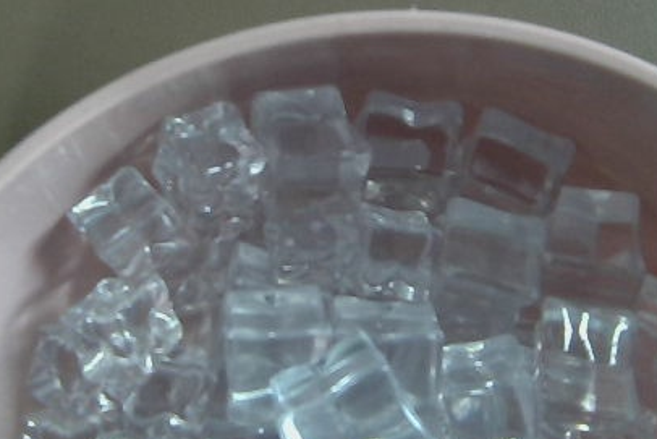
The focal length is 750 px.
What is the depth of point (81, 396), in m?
0.177
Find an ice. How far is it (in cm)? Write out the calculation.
Location: (515, 162)
Edge pixels: (469, 146), (559, 186)
Apparent size = sqrt((559 - 469)^2 + (186 - 146)^2) = 98 px
Real size ≈ 2.3 cm
Distance = focal length * real size / apparent size = 750 * 2.3 / 98 = 17.6 cm
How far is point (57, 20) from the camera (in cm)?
21.9
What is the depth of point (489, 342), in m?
0.174
